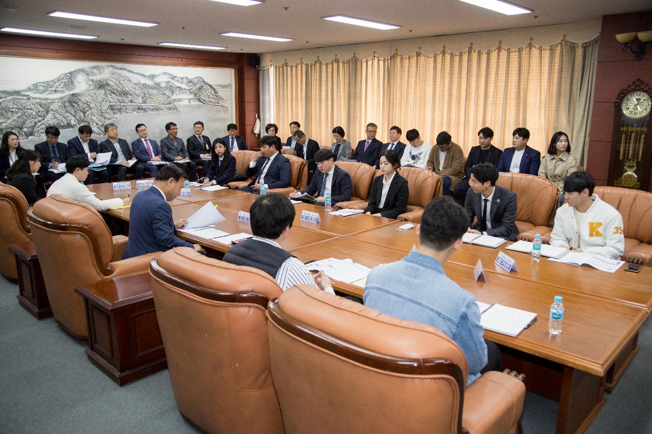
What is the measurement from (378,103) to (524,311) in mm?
7292

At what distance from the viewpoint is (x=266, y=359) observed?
71.6 inches

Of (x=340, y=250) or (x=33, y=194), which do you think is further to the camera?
(x=33, y=194)

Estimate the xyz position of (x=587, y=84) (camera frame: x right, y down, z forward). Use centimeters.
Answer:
(353, -180, 661)

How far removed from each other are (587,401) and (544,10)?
16.0ft

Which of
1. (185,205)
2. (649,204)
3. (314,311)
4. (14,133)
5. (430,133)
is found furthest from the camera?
(430,133)

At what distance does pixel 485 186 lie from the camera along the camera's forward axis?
3.84 metres

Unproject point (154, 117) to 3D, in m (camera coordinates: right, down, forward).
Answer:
(-3.41, -1.99, 9.74)

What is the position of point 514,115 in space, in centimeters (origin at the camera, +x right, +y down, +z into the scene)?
(284, -153, 736)

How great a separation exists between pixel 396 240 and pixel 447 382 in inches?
85.2

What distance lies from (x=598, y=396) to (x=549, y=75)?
5.62m

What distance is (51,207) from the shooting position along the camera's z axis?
2.94 meters

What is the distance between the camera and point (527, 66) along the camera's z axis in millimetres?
7164

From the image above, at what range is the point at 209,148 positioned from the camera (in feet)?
32.6

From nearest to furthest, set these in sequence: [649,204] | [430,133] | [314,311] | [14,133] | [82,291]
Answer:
1. [314,311]
2. [82,291]
3. [649,204]
4. [14,133]
5. [430,133]

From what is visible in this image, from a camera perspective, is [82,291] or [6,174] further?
[6,174]

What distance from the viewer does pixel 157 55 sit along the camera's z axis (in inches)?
380

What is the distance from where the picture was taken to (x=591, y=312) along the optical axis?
217cm

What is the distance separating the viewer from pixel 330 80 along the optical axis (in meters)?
9.63

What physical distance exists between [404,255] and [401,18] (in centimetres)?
438

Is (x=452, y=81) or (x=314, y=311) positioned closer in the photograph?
(x=314, y=311)

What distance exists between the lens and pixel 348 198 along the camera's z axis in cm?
539

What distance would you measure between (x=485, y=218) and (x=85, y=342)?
312 cm
